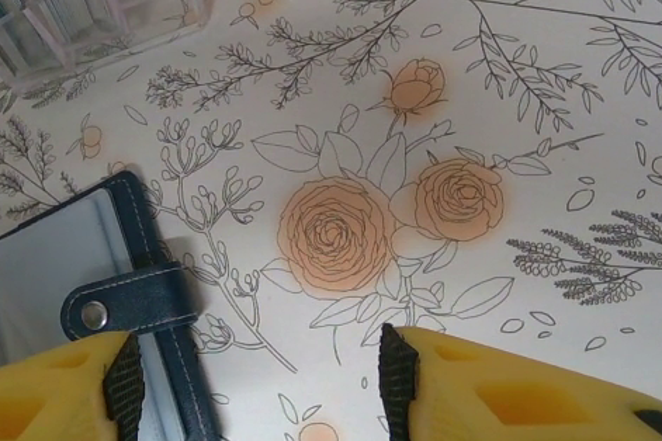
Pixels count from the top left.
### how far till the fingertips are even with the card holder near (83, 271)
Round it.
Approximately 10 centimeters

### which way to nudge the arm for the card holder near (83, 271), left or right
Left

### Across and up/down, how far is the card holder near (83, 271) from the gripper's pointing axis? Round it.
Left: 7 centimeters, down: 6 centimeters

